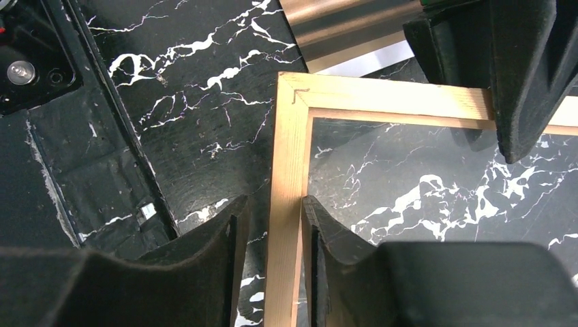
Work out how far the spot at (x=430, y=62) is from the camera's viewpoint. 16.0 cm
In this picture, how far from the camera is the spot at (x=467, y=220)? 25.2 cm
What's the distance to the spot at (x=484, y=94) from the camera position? 14.6 cm
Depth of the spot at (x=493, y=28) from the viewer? 12.1 cm
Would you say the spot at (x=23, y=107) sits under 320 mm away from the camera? Yes
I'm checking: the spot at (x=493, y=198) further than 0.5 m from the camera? No
